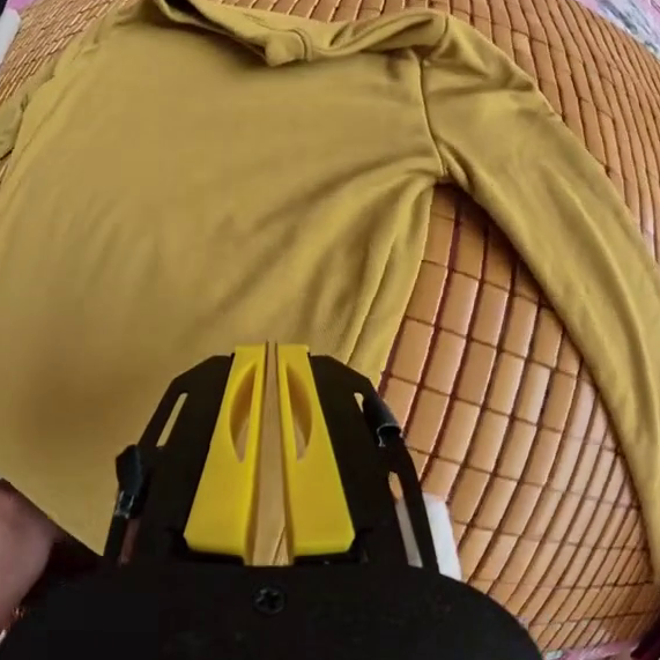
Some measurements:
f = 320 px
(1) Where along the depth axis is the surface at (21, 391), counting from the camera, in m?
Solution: It's about 0.219 m away.
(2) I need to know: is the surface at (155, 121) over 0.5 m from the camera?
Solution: no
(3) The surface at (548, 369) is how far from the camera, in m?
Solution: Estimated at 0.217 m.
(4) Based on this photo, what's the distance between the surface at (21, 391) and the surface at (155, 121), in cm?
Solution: It comes to 29.7 cm.
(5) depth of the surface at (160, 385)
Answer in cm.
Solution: Depth: 21.8 cm.
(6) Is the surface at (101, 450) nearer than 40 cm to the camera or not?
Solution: yes
